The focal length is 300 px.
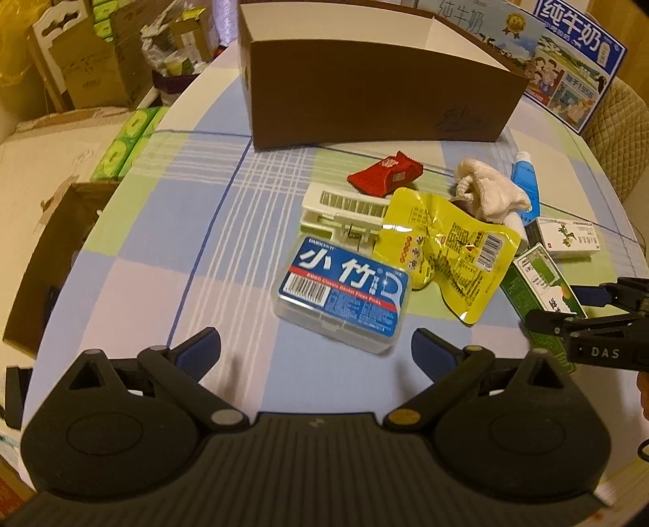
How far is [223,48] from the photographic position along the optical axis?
93.4 centimetres

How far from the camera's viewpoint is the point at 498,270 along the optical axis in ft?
0.663

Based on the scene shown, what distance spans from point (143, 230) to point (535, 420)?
0.281 meters

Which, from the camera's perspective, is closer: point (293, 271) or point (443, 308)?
point (293, 271)

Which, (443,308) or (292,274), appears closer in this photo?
(292,274)

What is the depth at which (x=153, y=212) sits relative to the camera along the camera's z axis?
0.804ft

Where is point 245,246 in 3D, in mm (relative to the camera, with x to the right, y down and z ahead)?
(-57, -9, 236)

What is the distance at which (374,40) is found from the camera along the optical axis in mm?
421

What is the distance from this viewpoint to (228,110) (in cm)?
33.5

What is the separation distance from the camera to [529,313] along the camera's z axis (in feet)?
0.670

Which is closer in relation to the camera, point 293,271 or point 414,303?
point 293,271

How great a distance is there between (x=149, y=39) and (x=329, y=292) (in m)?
1.068

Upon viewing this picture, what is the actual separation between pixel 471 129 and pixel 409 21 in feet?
0.834

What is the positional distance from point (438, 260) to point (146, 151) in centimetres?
31.8

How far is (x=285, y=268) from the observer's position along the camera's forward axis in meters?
0.197

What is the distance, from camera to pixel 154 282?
0.210 m

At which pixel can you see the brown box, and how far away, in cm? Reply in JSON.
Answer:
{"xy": [365, 85], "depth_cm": 25.5}

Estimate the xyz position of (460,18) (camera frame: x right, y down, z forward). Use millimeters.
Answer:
(263, -440, 375)
